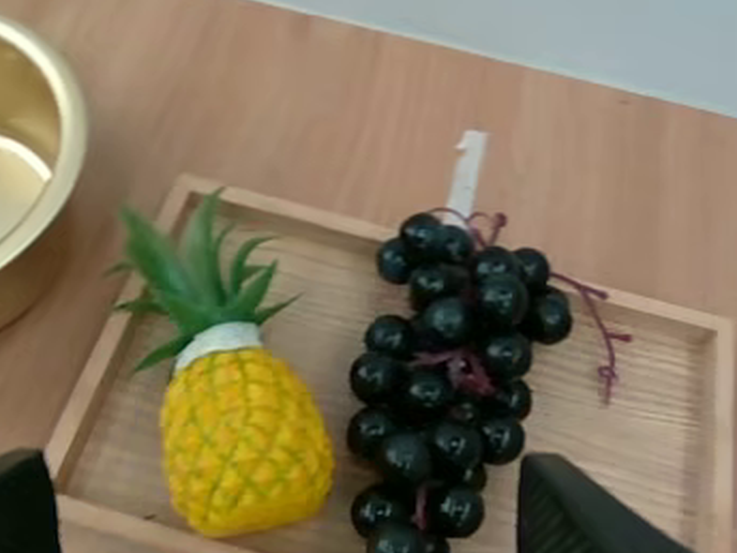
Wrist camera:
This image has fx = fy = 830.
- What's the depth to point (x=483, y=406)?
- 326 mm
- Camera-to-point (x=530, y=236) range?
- 411 mm
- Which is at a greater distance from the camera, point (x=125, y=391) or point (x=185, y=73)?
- Point (x=185, y=73)
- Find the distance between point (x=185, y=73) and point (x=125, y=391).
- 187 mm
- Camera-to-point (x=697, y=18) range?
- 418 mm
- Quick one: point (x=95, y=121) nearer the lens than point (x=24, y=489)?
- No
